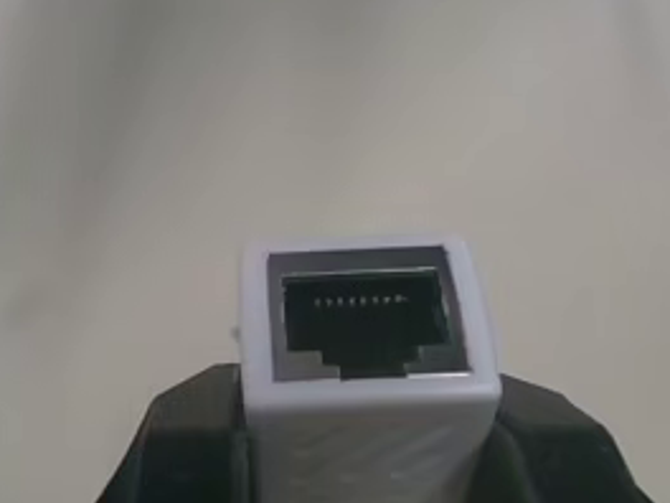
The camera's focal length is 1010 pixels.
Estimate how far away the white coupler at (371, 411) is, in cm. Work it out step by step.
True size ~ 2.0 cm
Edge pixels: (248, 419), (496, 404)
Size in the image = sqrt((496 - 248)**2 + (419 - 404)**2) = 248 px
Depth = focal length * true size / size in the image = 1010 * 2.0 / 248 = 8.1 cm
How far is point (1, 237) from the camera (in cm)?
17.2
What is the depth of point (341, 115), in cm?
19.9
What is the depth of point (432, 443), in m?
0.083
